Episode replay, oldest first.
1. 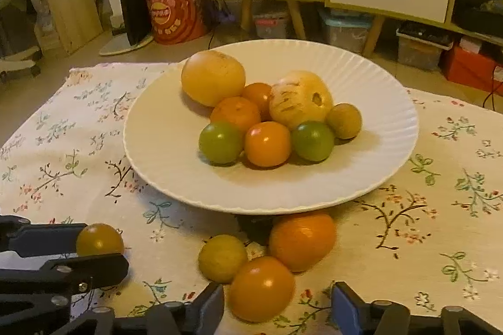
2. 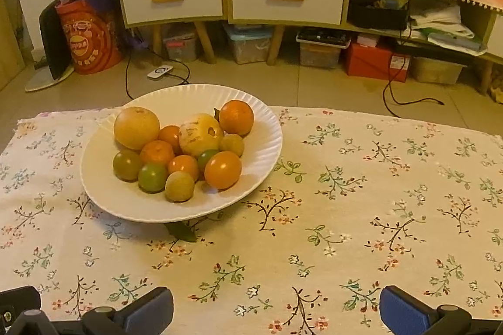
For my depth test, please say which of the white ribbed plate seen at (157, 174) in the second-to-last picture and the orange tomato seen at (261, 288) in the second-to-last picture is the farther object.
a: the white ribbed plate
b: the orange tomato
a: the white ribbed plate
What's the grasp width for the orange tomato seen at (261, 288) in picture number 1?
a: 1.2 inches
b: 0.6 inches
a: 1.2 inches
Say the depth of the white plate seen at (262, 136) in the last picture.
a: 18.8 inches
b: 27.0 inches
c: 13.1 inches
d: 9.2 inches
c: 13.1 inches
